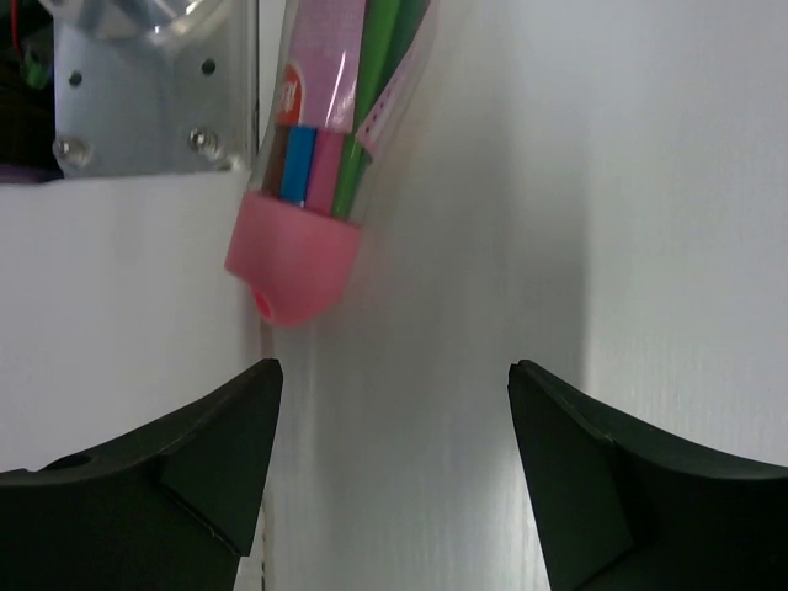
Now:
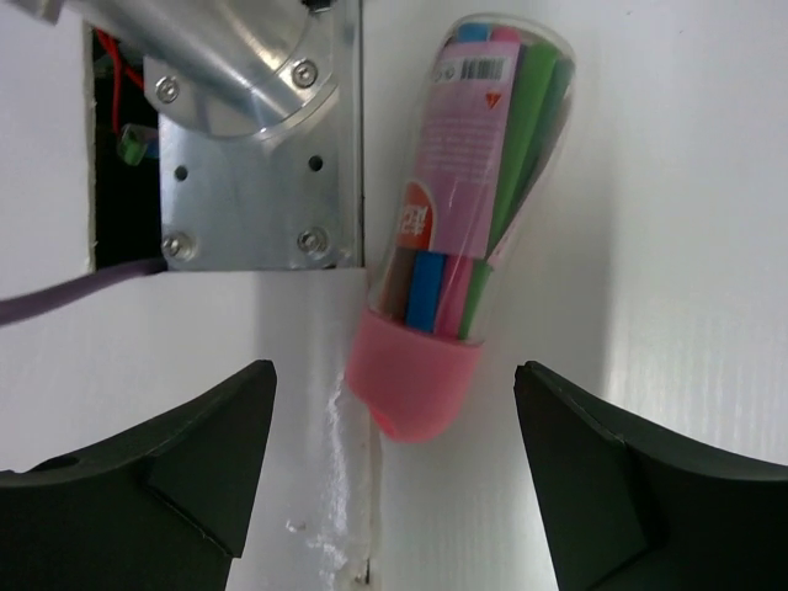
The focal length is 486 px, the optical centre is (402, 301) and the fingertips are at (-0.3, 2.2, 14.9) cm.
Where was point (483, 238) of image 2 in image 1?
[348, 110]
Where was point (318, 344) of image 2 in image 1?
[210, 246]
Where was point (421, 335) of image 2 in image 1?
[296, 210]
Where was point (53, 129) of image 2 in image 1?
out of view
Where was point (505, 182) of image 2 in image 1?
[370, 57]
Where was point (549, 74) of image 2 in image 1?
out of view
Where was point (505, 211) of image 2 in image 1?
[373, 88]
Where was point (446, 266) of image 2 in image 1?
[316, 141]
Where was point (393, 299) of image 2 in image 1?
[270, 177]
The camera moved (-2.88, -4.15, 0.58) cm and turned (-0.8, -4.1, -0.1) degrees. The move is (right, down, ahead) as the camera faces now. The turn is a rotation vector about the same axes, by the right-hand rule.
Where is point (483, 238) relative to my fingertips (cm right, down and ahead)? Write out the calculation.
Match in image 1: (348, 110)
Lens distortion: small
With the camera's turn undone = (348, 110) rotated by (0.8, 4.1, 0.1) degrees = (383, 103)
Shift in y = 103 - 238 = -135 px
Pixels from centre = 103 - 301 = -198 px
Depth = (focal length * move down - pixels from centre * move ahead) / shift = (486 * (-4.15) - (-198) * 0.58) / (-135) = (-2016.9 - (-114.84)) / (-135) = -1902.06 / (-135) = 14.1 cm
Right of the camera = (x - centre x) * depth / focal length = (483 - 402) * 14.1 / 486 = 2.3 cm
Down from the camera = (y - centre y) * depth / focal length = (238 - 301) * 14.1 / 486 = -1.8 cm
From the fingertips = (right, down, depth) - fingertips = (2.3, -1.8, 14.1) - (-0.3, 2.2, 14.9) = (2.6, -4.0, -0.8) cm
Would the fingertips close on that exact spot? no
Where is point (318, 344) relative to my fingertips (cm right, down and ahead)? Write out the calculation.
Match in image 1: (210, 246)
Lens distortion: small
With the camera's turn undone = (210, 246) rotated by (0.8, 4.1, 0.1) degrees = (249, 240)
Shift in y = 240 - 344 = -104 px
Pixels from centre = 240 - 301 = -61 px
Depth = (focal length * move down - pixels from centre * move ahead) / shift = (486 * (-4.15) - (-61) * 0.58) / (-104) = (-2016.9 - (-35.38)) / (-104) = -1981.52 / (-104) = 19.1 cm
Right of the camera = (x - centre x) * depth / focal length = (318 - 402) * 19.1 / 486 = -3.3 cm
Down from the camera = (y - centre y) * depth / focal length = (344 - 301) * 19.1 / 486 = 1.7 cm
From the fingertips = (right, down, depth) - fingertips = (-3.3, 1.7, 19.1) - (-0.3, 2.2, 14.9) = (-3.0, -0.5, 4.2) cm
Would the fingertips close on that exact spot? no
